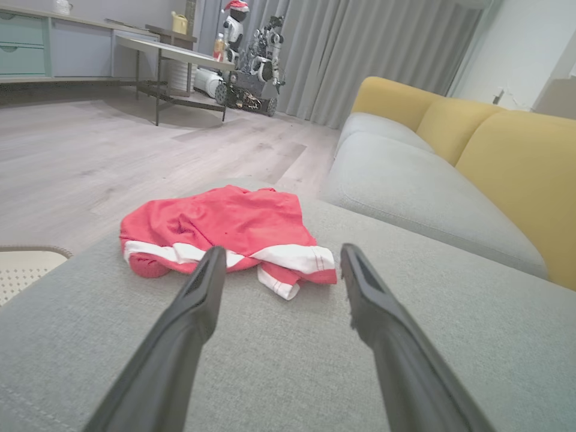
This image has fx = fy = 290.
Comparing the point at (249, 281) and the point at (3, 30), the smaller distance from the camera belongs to the point at (249, 281).
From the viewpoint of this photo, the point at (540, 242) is 79 cm away.
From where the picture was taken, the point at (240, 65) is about 340 cm away.
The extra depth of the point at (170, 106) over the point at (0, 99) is 89 cm.
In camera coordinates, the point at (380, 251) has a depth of 41 cm.
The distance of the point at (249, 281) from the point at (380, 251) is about 21 cm.
